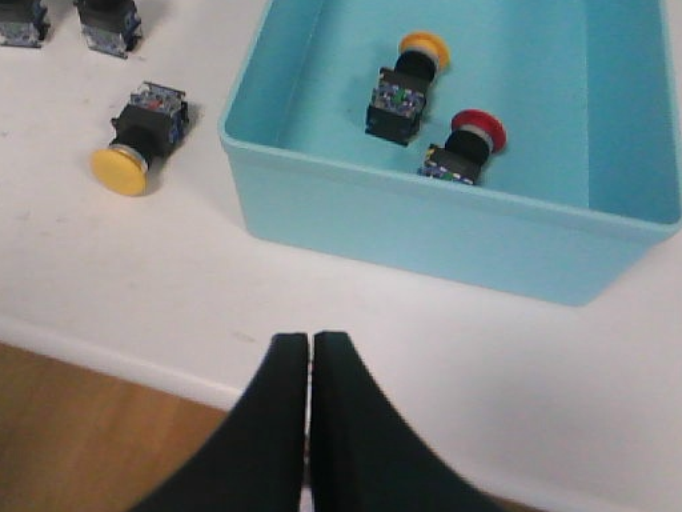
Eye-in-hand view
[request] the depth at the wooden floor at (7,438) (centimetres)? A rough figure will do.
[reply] 106
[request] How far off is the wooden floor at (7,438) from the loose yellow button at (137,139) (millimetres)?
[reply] 842
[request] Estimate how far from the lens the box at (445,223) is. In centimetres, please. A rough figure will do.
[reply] 36
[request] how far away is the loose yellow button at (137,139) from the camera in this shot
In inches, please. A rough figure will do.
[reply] 17
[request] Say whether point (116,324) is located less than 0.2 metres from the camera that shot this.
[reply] no
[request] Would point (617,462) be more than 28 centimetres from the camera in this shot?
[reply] yes
